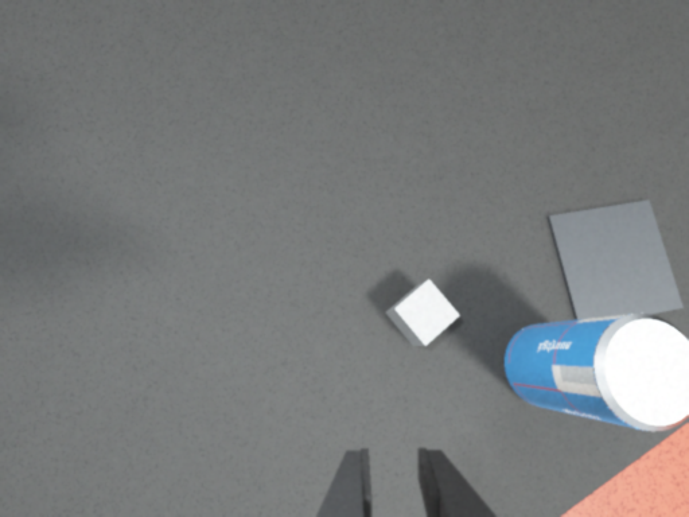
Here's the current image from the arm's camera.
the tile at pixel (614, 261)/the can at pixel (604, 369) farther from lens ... tile
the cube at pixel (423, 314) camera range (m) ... 0.340
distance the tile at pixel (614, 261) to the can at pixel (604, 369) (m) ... 0.178
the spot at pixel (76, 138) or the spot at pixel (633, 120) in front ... spot at pixel (76, 138)
